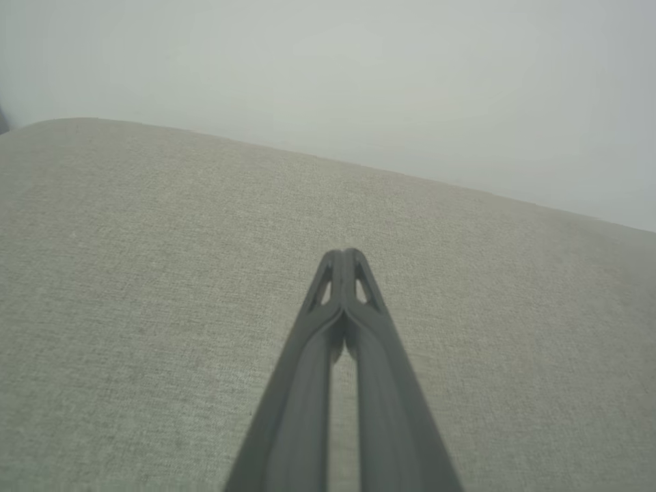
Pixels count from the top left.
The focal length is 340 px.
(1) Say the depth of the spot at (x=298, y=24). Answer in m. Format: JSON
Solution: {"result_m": 0.546}
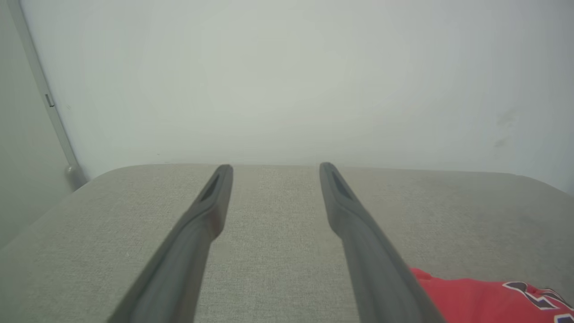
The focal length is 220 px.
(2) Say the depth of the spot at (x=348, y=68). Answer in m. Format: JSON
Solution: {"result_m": 0.613}
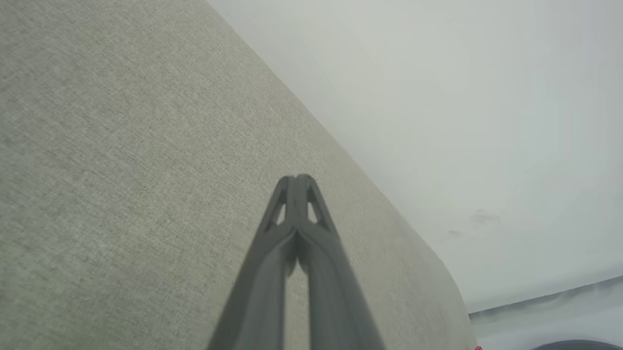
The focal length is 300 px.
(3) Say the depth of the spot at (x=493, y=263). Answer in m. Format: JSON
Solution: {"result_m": 0.979}
